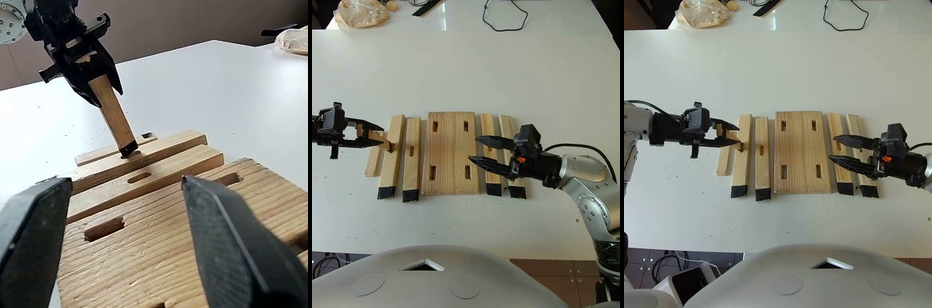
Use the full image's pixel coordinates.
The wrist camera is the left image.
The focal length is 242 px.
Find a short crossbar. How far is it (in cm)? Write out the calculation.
Pixel: (112, 110)
Endpoints: (97, 77), (131, 153)
Apparent span = sqrt((131 - 97)**2 + (153 - 77)**2) = 83 px
Real span ~ 9.9 cm
Depth = focal length * real span / apparent span = 242 * 9.9 / 83 = 28.9 cm
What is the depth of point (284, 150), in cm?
31.7
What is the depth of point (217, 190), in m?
0.08
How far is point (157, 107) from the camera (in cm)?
49.0
